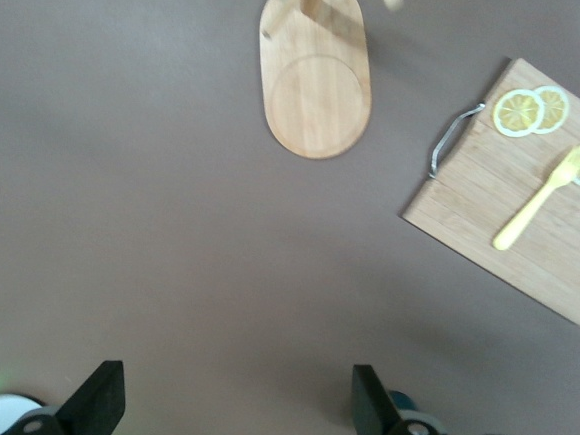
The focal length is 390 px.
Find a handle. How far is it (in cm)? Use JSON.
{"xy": [514, 228], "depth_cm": 52.1}
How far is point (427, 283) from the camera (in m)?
0.568
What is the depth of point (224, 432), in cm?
64.2
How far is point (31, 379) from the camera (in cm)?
62.7
